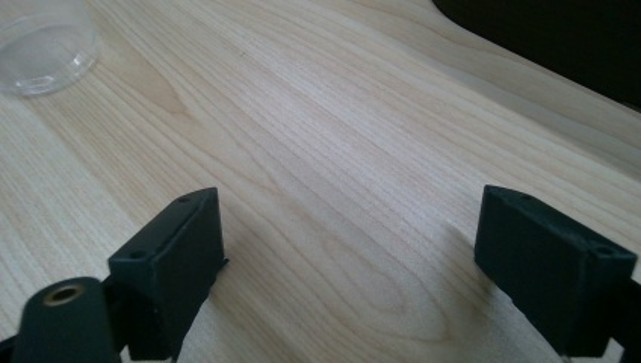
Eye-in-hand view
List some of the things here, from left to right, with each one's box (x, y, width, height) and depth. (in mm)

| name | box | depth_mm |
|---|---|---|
| clear plastic cup | [0, 0, 97, 95] | 147 |
| black object | [434, 0, 207, 109] | 122 |
| black object | [475, 186, 166, 175] | 68 |

